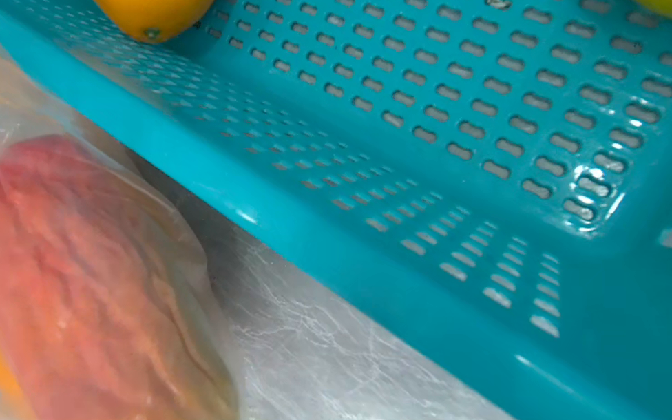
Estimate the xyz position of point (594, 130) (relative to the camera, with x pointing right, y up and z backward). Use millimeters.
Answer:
(89, 26, -191)

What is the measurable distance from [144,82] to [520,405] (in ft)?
0.440

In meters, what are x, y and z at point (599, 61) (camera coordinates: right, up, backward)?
(0.090, 0.049, -0.192)

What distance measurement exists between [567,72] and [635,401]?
0.131 m

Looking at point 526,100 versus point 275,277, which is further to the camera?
point 275,277

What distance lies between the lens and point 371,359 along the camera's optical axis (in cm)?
21.0

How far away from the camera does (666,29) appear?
0.616 feet

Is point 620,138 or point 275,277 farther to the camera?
point 275,277

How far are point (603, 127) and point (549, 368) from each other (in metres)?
0.122

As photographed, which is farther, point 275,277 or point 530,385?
point 275,277

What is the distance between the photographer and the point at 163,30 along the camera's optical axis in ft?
0.677

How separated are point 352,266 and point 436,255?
25mm

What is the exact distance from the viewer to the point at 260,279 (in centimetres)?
22.8

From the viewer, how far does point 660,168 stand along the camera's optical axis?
0.602ft

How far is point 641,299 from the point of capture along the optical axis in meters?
0.148

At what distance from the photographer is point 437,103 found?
20.7 centimetres

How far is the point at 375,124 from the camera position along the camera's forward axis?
0.699 ft

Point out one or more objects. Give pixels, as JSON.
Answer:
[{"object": "red mango", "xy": [83, 295]}]
